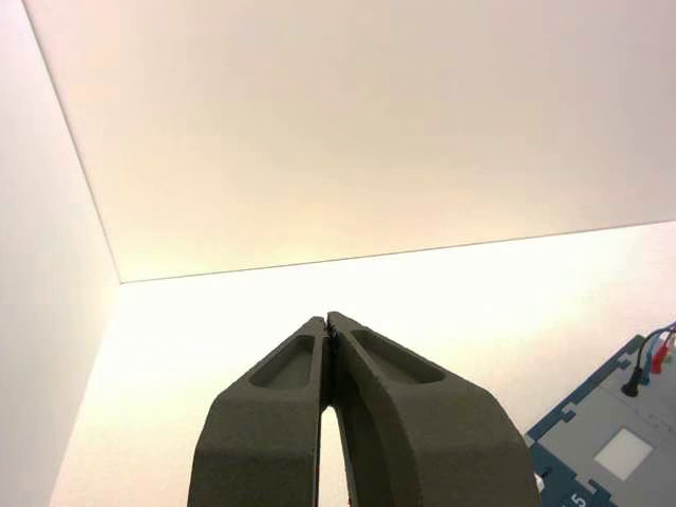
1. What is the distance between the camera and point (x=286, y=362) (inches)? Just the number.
3.9
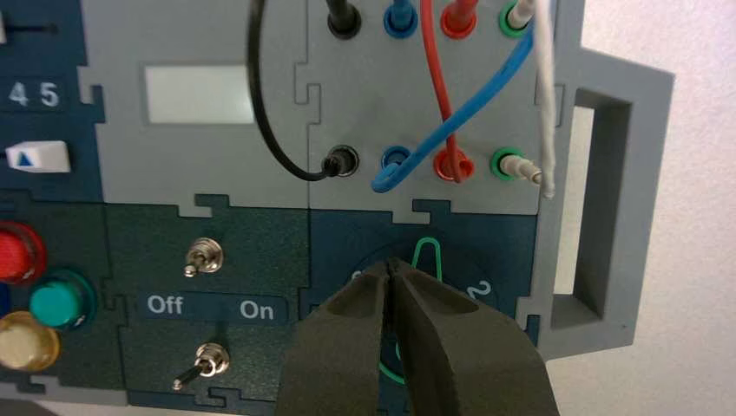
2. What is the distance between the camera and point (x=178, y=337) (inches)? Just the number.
7.2
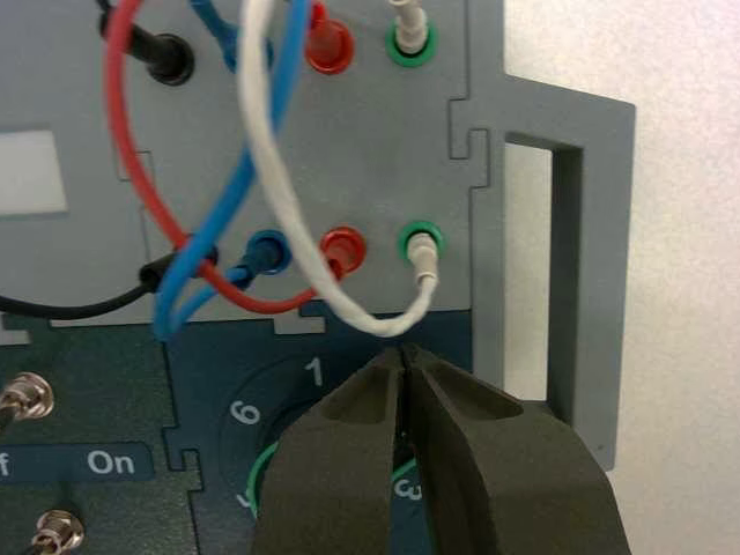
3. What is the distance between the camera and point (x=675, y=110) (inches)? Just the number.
8.5
